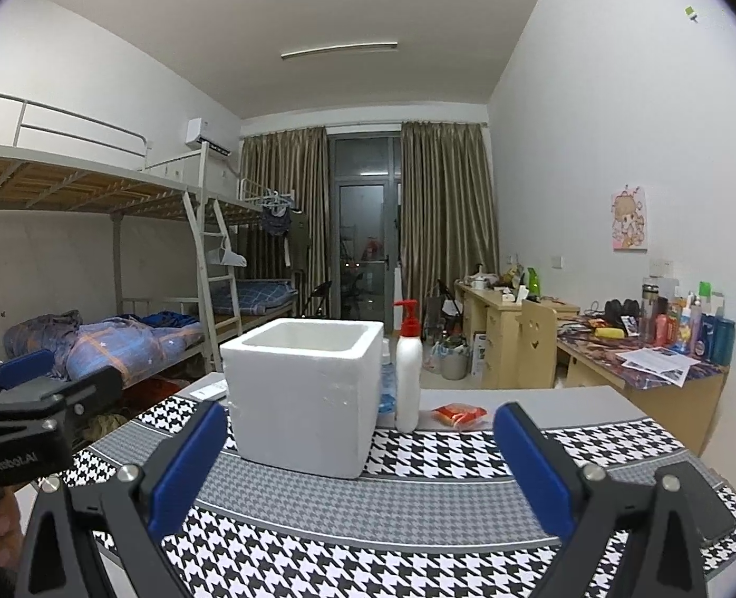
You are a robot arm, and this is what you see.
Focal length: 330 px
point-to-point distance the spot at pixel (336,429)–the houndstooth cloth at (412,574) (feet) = 0.6
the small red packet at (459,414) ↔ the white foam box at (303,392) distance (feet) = 0.9
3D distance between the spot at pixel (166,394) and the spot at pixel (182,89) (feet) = 10.5
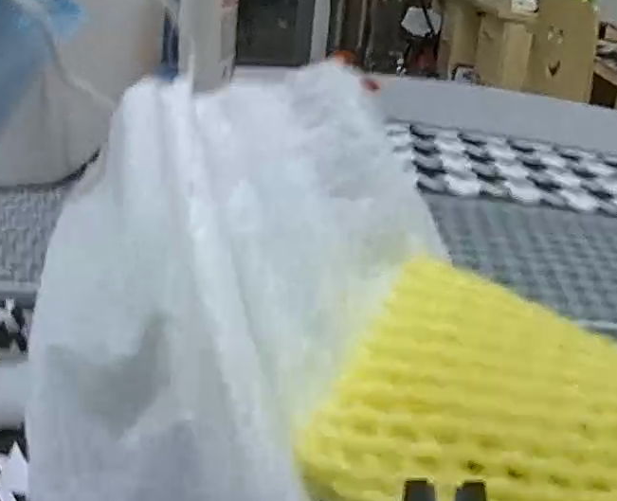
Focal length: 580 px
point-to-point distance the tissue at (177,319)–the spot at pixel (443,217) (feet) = 0.6
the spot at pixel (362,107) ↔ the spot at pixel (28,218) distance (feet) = 0.7
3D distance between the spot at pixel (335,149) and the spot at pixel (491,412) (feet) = 0.3
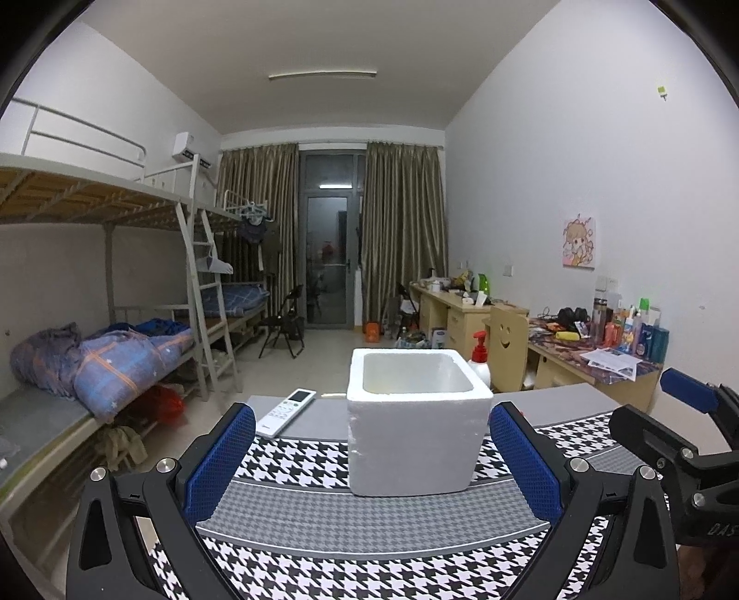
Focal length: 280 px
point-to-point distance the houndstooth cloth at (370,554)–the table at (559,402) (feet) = 1.9
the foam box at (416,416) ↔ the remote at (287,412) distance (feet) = 1.0
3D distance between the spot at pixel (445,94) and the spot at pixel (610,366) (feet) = 11.0
